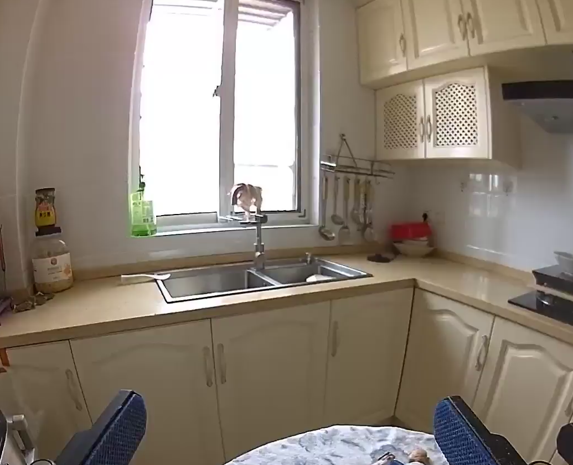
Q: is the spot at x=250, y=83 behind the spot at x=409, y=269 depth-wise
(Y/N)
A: Y
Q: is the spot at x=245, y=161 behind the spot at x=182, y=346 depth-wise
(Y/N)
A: Y
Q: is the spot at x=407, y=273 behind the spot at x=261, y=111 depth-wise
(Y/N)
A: N
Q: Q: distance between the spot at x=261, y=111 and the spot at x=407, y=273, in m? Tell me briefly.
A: The estimated distance from the spot at x=407, y=273 to the spot at x=261, y=111 is 1.15m.
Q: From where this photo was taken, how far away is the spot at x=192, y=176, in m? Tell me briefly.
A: The range from the camera to the spot at x=192, y=176 is 1.73m.
